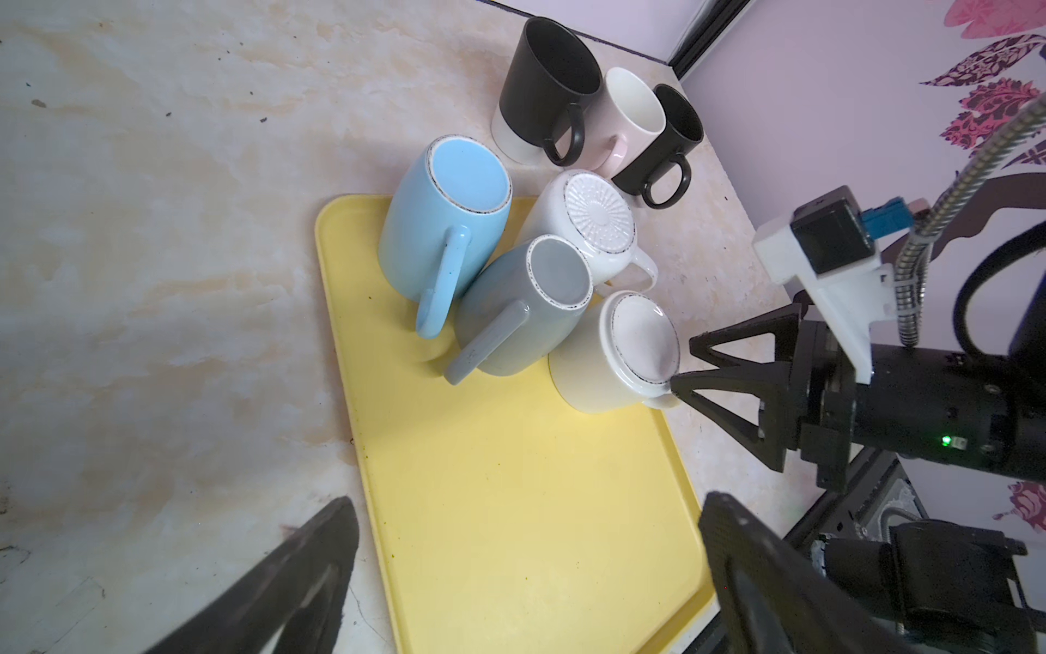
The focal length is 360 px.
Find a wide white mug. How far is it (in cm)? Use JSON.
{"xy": [615, 362], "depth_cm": 26.8}
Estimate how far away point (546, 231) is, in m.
0.294
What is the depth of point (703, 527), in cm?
9.3
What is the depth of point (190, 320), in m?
0.222
